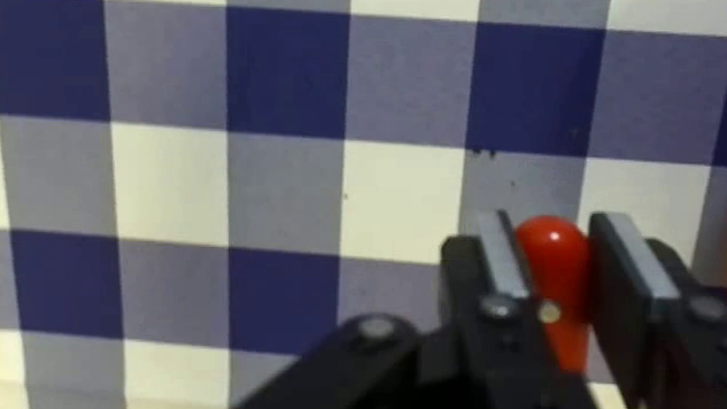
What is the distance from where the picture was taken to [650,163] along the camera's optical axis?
27.9 cm

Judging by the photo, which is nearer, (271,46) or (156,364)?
(271,46)

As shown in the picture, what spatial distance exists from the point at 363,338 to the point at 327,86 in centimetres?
17.5

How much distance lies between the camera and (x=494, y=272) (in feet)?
0.469

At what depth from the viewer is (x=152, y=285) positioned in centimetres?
31.9

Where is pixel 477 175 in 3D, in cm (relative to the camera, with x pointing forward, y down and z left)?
(28.7, -1.0, -3.9)

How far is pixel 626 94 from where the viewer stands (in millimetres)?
271

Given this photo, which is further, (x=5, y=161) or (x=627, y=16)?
(x=5, y=161)

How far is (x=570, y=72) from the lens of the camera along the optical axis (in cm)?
27.1

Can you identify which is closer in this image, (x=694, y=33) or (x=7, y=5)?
(x=694, y=33)

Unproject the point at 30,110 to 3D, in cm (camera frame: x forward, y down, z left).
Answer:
(29.9, -3.3, 11.6)

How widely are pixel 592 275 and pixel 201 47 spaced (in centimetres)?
17.3

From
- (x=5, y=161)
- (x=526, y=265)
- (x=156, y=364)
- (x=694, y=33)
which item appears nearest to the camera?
(x=526, y=265)

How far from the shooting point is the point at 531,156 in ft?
0.928

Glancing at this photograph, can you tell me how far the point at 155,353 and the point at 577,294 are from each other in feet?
0.703

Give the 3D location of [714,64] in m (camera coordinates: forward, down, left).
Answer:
(0.264, -0.045, -0.112)

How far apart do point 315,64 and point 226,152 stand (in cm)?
4.5

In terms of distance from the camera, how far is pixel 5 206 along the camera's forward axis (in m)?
0.313

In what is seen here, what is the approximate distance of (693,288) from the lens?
0.136 metres

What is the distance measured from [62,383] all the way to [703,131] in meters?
0.258

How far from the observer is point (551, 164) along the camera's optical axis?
0.283 metres

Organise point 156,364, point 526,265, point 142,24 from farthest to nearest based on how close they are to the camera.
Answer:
point 156,364, point 142,24, point 526,265

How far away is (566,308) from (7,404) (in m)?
0.269
